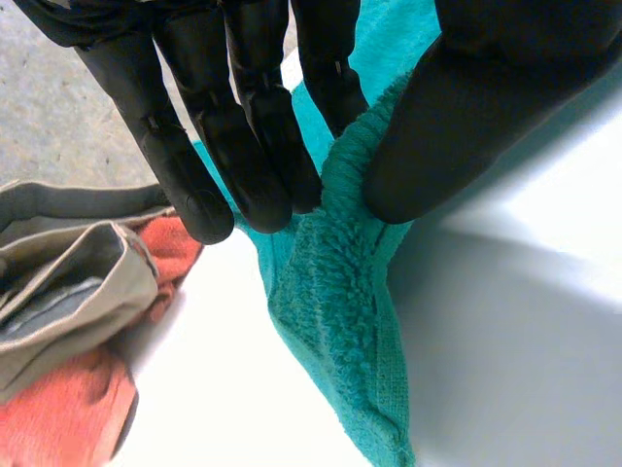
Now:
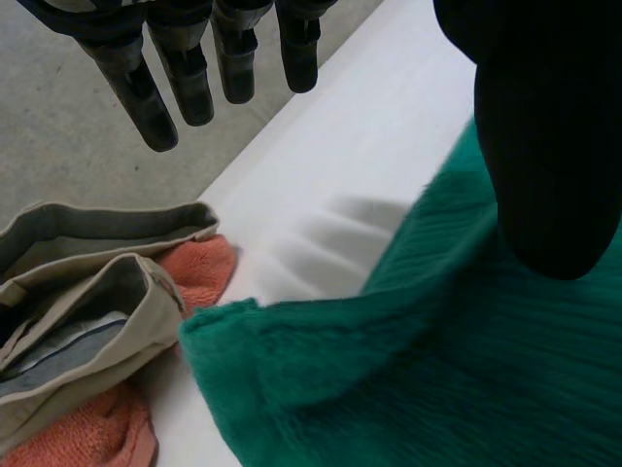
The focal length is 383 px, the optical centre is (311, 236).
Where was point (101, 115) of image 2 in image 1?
[69, 108]
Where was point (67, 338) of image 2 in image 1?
[50, 301]
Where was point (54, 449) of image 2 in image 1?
[45, 394]
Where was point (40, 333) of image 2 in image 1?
[24, 297]
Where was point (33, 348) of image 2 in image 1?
[17, 312]
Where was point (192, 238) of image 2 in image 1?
[163, 214]
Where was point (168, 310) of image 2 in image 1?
[142, 272]
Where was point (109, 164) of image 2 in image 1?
[79, 157]
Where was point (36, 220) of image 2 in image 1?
[14, 199]
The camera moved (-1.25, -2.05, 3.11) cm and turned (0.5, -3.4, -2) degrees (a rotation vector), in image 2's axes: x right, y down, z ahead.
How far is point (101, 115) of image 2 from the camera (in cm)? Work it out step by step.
In image 1: (69, 108)
Lens distortion: small
Without the rotation = (69, 108) rotated by (-0.5, 3.4, 2) degrees = (105, 108)
Parallax in y = 108 - 115 = -7 px, too small to triangulate
Estimated depth ≈ 56.2 cm
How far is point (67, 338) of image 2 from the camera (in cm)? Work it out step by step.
In image 1: (50, 301)
Lens distortion: small
Without the rotation = (50, 301) rotated by (-0.5, 3.4, 2) degrees = (80, 294)
Parallax in y = 294 - 338 = -44 px
Pixels from centre = 294 - 236 = 58 px
Depth = (focal length * move down - pixels from centre * move ahead) / parallax = (383 * (-2.05) - 58 * 3.11) / (-44) = (-785.15 - 180.38) / (-44) = -965.53 / (-44) = 21.9 cm
